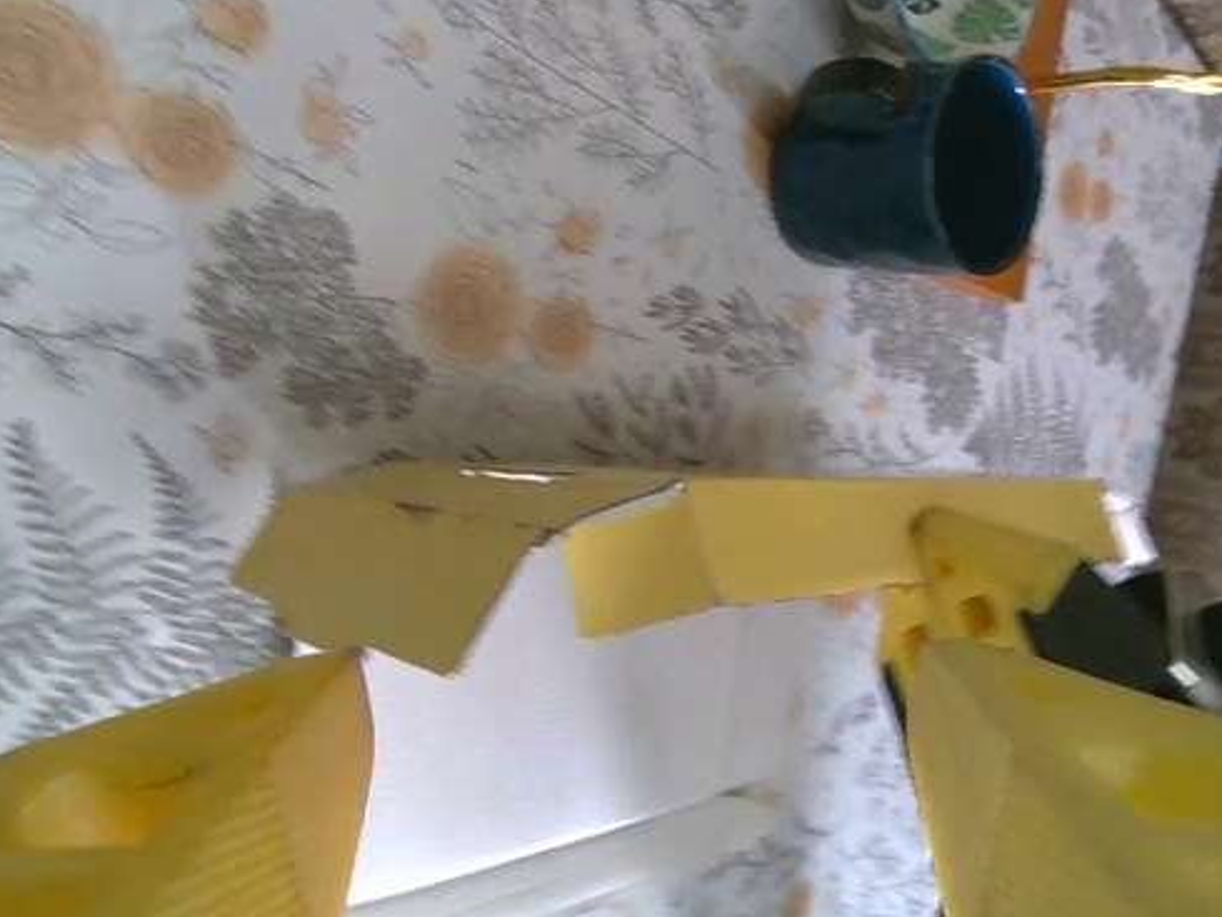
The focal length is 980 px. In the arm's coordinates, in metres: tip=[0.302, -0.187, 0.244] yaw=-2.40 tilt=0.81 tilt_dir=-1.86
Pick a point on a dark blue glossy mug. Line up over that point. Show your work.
Dark blue glossy mug: pixel (915, 166)
Where the gripper would land: (77, 430)
Error right in the image: about 0.268 m
Error up in the image: about 0.078 m
Image right, in the arm's axes = (cos(yaw), sin(yaw)) = (cos(-2.40), sin(-2.40)) = (-0.737, -0.675)
Image up, in the arm's axes = (-sin(yaw), cos(yaw)) = (0.675, -0.737)
Move = error right * image right + error up * image up = 0.268 * (-0.737, -0.675) + 0.078 * (0.675, -0.737) = (-0.145, -0.238) m
Goal = tip + move = (0.302, -0.187) + (-0.145, -0.238) = (0.157, -0.425) m
Distance to move = sqrt((-0.145)^2 + (-0.238)^2) = 0.279 m
Lined up to begin with (within 0.02 m)? 0.279 >= 0.02, so no
